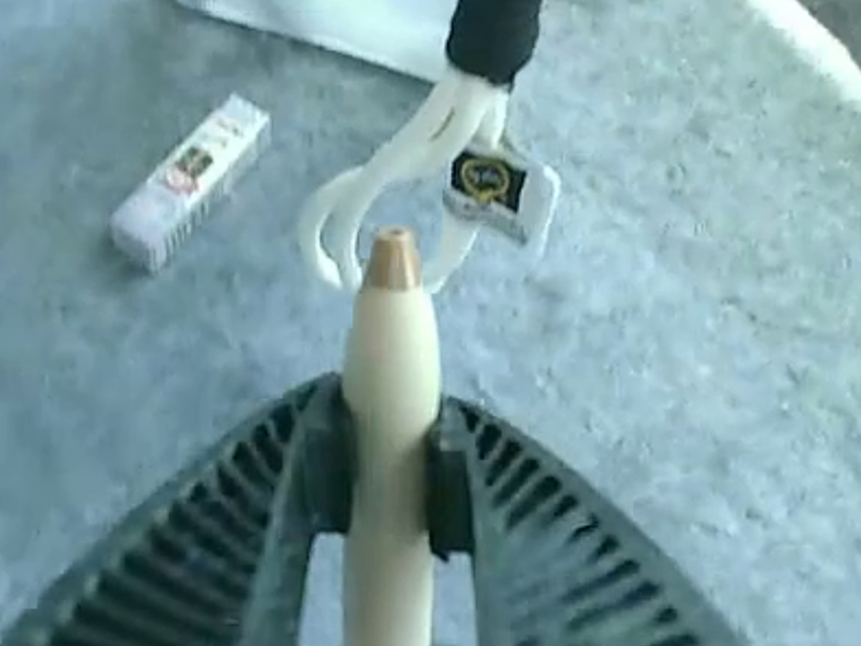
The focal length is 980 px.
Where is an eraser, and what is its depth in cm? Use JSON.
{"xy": [187, 178], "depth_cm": 28.6}
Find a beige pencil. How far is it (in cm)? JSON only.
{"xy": [384, 441], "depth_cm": 12.1}
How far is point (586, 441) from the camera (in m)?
0.279
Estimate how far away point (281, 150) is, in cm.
31.3
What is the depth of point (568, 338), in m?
0.295
